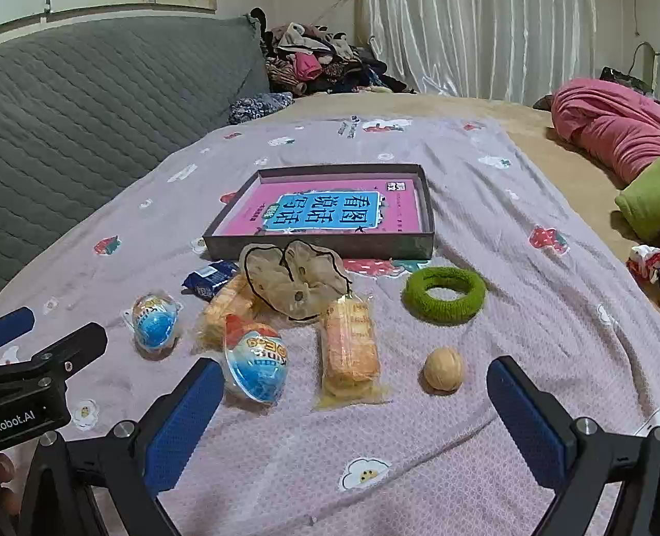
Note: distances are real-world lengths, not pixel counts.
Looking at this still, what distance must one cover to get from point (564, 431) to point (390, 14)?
2.769m

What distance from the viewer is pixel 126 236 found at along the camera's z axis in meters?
0.479

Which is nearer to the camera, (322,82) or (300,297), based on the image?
(300,297)

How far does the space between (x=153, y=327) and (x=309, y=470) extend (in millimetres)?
188

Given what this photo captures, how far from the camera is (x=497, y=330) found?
9.90 inches

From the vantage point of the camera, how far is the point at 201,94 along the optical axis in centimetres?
107.1

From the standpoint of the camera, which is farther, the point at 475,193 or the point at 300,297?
the point at 475,193

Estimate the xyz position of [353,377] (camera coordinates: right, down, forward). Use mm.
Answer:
(16, 76, 212)

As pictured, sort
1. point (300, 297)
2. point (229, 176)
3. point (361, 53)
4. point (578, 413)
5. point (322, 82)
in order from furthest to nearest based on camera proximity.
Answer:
point (361, 53) > point (322, 82) > point (229, 176) > point (300, 297) > point (578, 413)

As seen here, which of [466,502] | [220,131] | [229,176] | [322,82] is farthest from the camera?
[322,82]

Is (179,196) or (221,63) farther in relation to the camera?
(221,63)

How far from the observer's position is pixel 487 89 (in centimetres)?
211.5

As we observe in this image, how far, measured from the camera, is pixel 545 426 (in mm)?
62

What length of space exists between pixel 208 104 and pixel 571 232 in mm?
1307

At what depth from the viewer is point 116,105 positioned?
0.689 m

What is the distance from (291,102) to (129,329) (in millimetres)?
1477

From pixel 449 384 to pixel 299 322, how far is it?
5.76 inches

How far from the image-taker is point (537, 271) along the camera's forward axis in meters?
0.302

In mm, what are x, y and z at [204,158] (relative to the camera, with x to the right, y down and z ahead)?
(-337, -287, 758)

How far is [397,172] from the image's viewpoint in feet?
1.752

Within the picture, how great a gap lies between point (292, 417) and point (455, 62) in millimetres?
2715

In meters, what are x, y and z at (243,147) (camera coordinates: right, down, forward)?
(-0.235, -0.320, 0.782)

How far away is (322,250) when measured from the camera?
12.90 inches
